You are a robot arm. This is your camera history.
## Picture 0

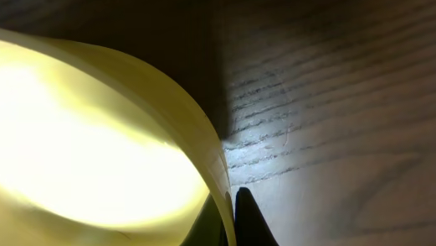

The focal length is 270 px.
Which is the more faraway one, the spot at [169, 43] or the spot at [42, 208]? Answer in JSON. {"result": "spot at [42, 208]"}
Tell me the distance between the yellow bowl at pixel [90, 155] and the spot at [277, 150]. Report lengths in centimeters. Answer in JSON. {"result_cm": 7.6}
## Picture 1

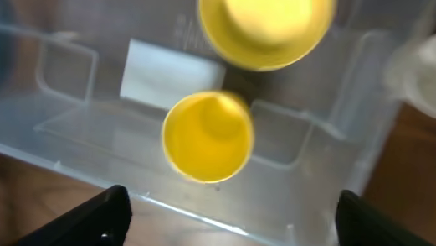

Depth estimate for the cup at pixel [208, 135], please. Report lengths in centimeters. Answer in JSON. {"result_cm": 29.2}
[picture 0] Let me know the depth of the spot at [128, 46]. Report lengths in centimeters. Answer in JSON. {"result_cm": 9.2}
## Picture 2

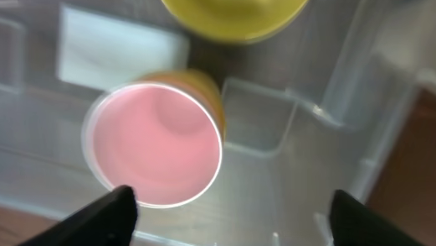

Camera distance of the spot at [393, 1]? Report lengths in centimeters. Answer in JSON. {"result_cm": 23.7}
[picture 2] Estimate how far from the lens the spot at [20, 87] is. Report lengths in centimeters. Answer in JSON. {"result_cm": 28.9}
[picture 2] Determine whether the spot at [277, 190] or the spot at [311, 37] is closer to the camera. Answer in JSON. {"result": "spot at [311, 37]"}
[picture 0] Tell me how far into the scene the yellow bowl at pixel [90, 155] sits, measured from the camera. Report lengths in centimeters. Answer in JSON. {"result_cm": 11.2}
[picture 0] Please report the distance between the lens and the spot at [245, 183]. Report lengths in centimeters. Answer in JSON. {"result_cm": 12.2}
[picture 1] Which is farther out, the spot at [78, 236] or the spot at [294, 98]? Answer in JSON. {"result": "spot at [294, 98]"}
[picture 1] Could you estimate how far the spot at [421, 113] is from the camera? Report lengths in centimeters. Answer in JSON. {"result_cm": 29.7}
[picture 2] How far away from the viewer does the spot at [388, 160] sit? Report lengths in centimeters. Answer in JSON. {"result_cm": 28.9}
